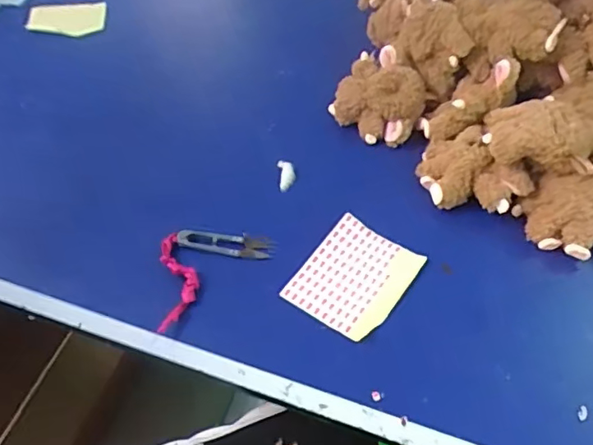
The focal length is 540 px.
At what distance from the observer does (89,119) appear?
931 mm

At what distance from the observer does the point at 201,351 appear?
504mm

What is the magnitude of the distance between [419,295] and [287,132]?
1.524 feet

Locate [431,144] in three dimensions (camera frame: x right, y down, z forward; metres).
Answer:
(0.157, -0.090, 0.632)

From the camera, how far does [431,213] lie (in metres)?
0.624

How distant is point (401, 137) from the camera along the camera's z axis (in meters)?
0.657

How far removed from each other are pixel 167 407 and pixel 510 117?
64.0cm

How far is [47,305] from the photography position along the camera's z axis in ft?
1.739

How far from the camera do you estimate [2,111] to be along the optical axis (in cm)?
89.0

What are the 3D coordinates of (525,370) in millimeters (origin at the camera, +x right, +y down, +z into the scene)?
(206, 133, 488)

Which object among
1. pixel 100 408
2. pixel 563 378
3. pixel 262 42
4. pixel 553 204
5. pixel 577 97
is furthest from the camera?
pixel 262 42

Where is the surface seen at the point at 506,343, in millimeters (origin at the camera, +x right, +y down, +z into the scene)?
(196, 113, 506)

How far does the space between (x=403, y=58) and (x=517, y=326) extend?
36.1cm

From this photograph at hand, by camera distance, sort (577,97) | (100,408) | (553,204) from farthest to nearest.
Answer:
(100,408) → (577,97) → (553,204)

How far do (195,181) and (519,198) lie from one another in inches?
23.42

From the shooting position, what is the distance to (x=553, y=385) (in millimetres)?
480

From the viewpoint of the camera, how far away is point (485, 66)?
0.650 m

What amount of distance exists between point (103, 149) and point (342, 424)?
2.246ft

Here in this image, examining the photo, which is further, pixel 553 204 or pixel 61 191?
pixel 61 191

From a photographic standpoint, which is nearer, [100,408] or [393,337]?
[393,337]

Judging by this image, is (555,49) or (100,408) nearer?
(555,49)

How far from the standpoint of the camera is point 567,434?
45.3 centimetres

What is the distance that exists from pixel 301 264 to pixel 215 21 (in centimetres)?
60.2
